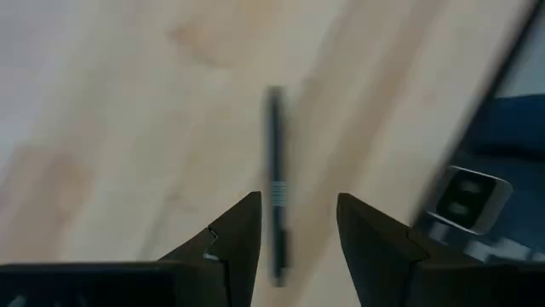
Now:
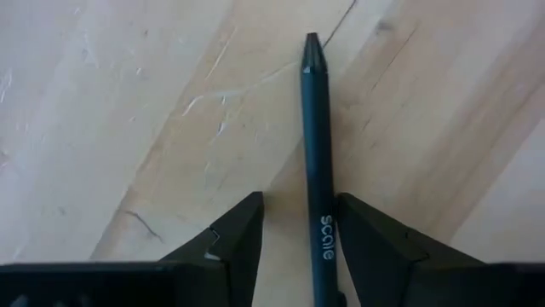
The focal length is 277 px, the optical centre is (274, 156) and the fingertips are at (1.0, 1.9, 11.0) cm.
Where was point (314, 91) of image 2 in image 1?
[273, 118]
